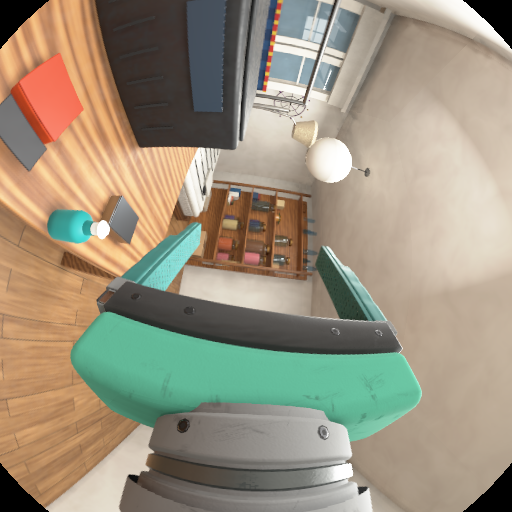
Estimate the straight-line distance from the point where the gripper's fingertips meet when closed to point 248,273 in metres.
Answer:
3.93

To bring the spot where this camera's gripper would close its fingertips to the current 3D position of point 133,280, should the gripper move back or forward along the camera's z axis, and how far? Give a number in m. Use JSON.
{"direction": "back", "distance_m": 0.115}

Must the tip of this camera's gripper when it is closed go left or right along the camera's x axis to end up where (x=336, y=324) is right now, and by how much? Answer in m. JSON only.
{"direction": "right", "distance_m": 0.030}

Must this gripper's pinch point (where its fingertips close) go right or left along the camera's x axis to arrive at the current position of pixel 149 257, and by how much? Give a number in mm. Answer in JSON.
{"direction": "left", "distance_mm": 75}

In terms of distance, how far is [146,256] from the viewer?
0.12 meters

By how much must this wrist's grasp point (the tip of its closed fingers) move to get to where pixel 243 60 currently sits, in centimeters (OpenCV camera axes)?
(-3.7, -50.2, 13.2)

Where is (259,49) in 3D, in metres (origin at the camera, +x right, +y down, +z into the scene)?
(0.013, -0.769, 0.450)

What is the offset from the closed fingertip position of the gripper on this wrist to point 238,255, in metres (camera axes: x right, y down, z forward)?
(-0.374, 0.002, 3.969)

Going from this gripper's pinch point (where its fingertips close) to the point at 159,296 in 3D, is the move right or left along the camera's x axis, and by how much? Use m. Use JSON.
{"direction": "left", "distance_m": 0.044}

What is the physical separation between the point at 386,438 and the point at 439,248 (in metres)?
1.93

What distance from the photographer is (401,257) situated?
1.70 metres

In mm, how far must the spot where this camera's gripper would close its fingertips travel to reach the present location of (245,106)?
546

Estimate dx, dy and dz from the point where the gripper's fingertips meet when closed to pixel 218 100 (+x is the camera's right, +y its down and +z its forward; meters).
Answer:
(-0.114, -0.441, 0.239)

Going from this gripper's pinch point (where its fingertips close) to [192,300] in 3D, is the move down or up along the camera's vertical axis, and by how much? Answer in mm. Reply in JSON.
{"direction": "down", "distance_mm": 30}

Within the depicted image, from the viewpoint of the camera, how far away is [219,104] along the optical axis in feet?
1.51

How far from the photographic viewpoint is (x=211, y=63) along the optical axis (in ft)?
1.08

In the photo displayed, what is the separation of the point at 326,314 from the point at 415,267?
2114 mm

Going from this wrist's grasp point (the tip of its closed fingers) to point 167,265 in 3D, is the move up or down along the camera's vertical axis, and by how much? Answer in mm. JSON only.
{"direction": "down", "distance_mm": 19}

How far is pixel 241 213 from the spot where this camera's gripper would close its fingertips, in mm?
4438

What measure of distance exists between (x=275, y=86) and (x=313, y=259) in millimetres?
3740
